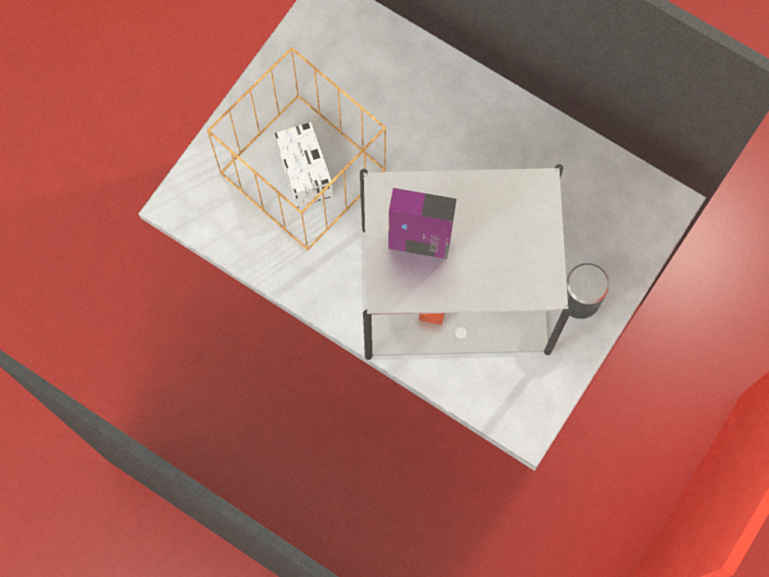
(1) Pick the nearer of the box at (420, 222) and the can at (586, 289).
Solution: the box
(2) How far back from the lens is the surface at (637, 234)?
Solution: approx. 2.6 meters
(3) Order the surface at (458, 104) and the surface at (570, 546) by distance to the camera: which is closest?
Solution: the surface at (458, 104)
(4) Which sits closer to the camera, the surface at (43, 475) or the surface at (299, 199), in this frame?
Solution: the surface at (299, 199)
